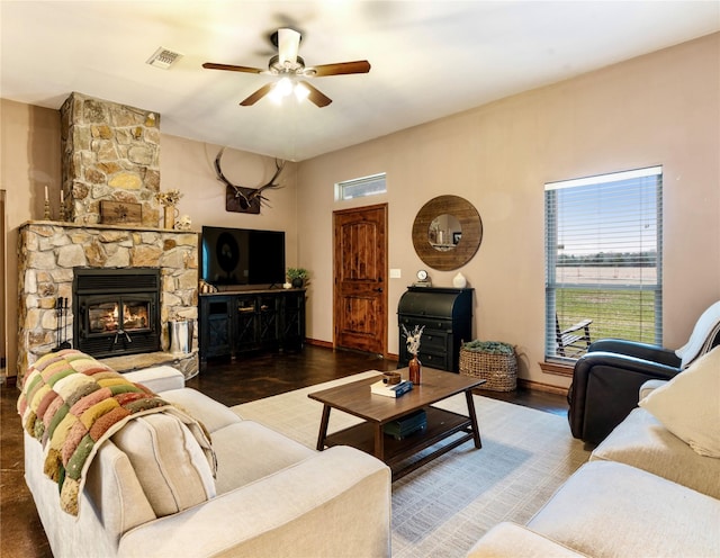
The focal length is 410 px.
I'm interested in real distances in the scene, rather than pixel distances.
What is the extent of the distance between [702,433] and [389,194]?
431cm

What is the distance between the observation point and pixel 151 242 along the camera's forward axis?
4.55 m

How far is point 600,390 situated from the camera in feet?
8.29

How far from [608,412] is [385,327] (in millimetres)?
3254

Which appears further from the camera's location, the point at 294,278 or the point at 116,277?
the point at 294,278

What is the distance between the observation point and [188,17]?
9.37 ft

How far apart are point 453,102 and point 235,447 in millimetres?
3982

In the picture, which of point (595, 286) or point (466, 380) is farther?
point (595, 286)

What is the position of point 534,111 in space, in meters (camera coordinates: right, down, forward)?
(1.73, -1.66, 4.08)

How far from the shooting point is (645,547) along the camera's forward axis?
104cm

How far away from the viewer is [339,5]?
2.73 meters

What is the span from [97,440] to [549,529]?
1.22m

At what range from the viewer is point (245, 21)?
115 inches

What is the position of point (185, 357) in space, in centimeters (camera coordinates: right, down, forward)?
(-193, 86, 454)

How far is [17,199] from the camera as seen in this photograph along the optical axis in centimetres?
432

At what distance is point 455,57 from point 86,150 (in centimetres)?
374

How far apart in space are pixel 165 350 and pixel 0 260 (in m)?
1.90

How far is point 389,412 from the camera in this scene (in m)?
2.15

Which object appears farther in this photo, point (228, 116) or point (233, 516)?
point (228, 116)

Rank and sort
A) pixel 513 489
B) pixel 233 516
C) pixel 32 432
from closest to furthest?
pixel 233 516 < pixel 32 432 < pixel 513 489

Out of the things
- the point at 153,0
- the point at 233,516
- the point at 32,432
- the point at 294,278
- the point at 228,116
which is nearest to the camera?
the point at 233,516

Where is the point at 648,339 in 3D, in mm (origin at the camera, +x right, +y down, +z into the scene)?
(2490, 519, 3553)

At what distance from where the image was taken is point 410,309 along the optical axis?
479 cm
